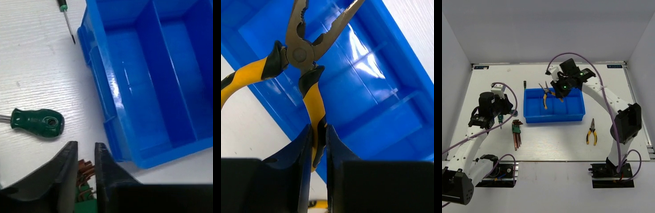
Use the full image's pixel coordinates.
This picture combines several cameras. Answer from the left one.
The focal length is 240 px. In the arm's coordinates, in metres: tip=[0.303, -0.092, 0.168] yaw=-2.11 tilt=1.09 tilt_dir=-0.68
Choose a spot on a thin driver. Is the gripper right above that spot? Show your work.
Thin driver: at (61, 2)
Where the gripper would land: (59, 157)
Error right in the picture ≈ -0.005 m
Error up in the picture ≈ 0.205 m
Picture right, in the arm's axes = (cos(yaw), sin(yaw)) = (cos(-2.11), sin(-2.11)) = (-0.513, -0.858)
Picture up, in the arm's axes = (-sin(yaw), cos(yaw)) = (0.858, -0.513)
Move = error right × picture right + error up × picture up = -0.005 × (-0.513, -0.858) + 0.205 × (0.858, -0.513) = (0.178, -0.101) m
Goal = tip + move = (0.303, -0.092) + (0.178, -0.101) = (0.481, -0.193) m
Length of the move = √(0.178² + (-0.101)²) = 0.205 m
Lined up (within 0.02 m)? 0.205 ≥ 0.02, so no
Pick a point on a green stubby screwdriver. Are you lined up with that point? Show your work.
Green stubby screwdriver: at (35, 120)
Where the gripper would land: (59, 157)
Error right in the picture ≈ -0.032 m
Error up in the picture ≈ 0.039 m
Picture right, in the arm's axes = (cos(yaw), sin(yaw)) = (cos(-2.11), sin(-2.11)) = (-0.513, -0.858)
Picture up, in the arm's axes = (-sin(yaw), cos(yaw)) = (0.858, -0.513)
Move = error right × picture right + error up × picture up = -0.032 × (-0.513, -0.858) + 0.039 × (0.858, -0.513) = (0.050, 0.007) m
Goal = tip + move = (0.303, -0.092) + (0.050, 0.007) = (0.353, -0.085) m
Length of the move = √(0.050² + 0.007²) = 0.050 m
Lined up (within 0.02 m)? 0.050 ≥ 0.02, so no
